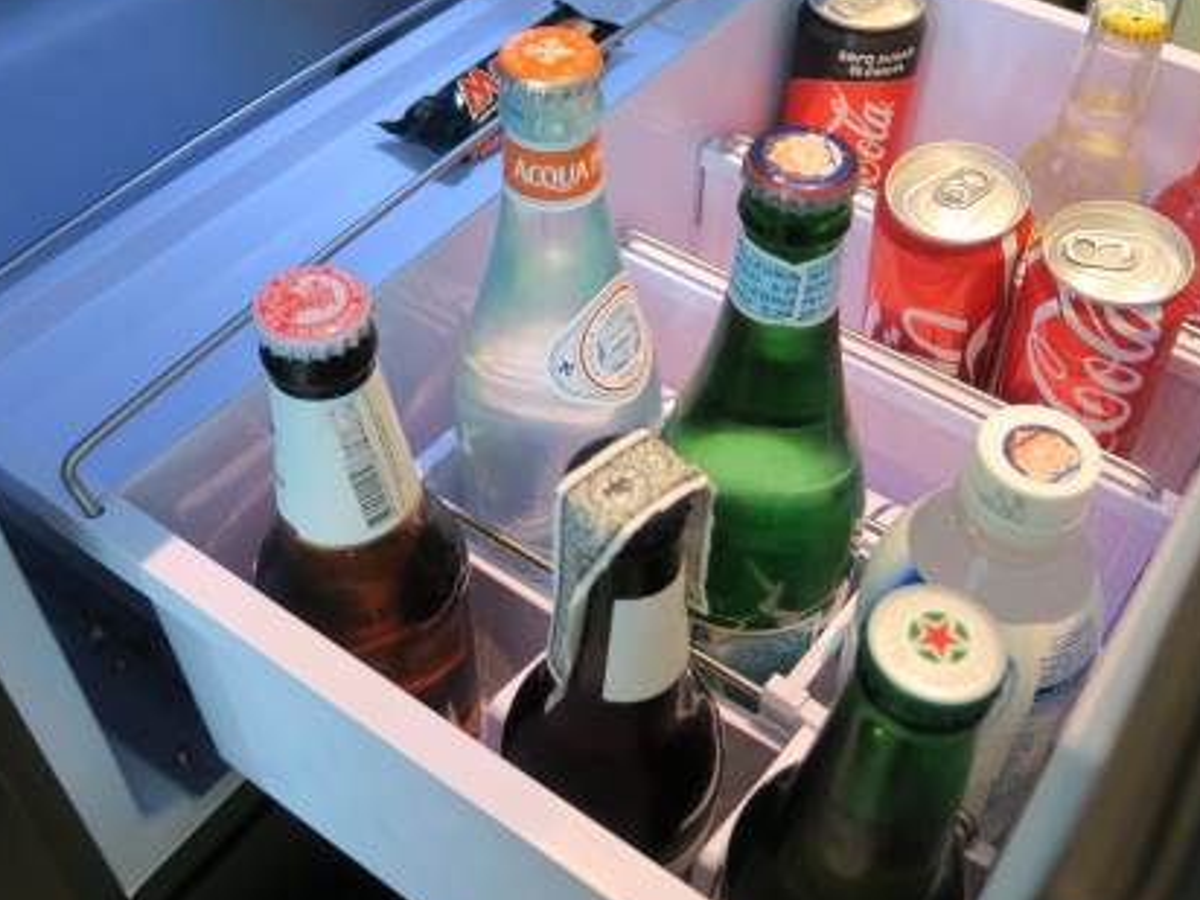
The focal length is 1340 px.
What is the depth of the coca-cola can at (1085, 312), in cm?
62.1
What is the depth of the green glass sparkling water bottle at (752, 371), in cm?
58.6
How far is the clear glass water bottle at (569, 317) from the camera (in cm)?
58.2
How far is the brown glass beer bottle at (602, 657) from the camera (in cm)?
49.4
